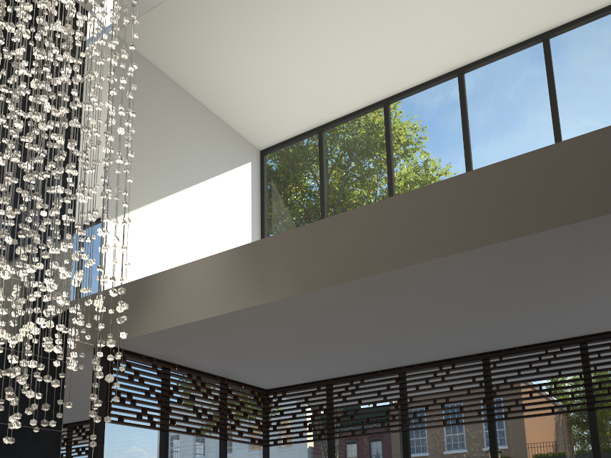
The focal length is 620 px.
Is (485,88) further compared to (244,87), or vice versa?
(244,87)

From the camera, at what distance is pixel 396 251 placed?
3945 mm

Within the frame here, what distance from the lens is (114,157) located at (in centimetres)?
612

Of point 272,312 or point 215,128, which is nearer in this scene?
point 272,312

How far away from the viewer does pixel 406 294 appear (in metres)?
4.27

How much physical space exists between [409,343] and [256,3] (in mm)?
3420

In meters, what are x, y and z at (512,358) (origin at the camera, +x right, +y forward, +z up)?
(1.91, 5.56, -1.16)

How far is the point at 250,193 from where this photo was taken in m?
7.91

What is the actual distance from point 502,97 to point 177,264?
3686 millimetres

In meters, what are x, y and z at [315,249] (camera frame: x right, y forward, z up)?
(0.07, 4.31, -0.14)

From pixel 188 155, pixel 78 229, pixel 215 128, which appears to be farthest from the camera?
pixel 215 128

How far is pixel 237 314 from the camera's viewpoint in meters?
4.58

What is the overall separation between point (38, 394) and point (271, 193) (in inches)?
182

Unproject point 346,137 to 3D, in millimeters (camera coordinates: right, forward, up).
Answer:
(487, 7683, 1022)

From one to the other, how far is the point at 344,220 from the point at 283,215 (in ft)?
11.7

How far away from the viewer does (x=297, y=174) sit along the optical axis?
25.9 feet

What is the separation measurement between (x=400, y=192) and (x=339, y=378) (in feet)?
6.95

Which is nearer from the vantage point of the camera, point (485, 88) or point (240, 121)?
point (485, 88)

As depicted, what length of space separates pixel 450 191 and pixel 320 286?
3.34 feet

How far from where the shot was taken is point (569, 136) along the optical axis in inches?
242

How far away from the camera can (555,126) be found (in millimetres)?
6231

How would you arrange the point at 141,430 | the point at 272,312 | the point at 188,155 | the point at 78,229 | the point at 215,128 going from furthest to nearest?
the point at 215,128 → the point at 188,155 → the point at 141,430 → the point at 272,312 → the point at 78,229

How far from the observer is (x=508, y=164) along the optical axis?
12.3 feet
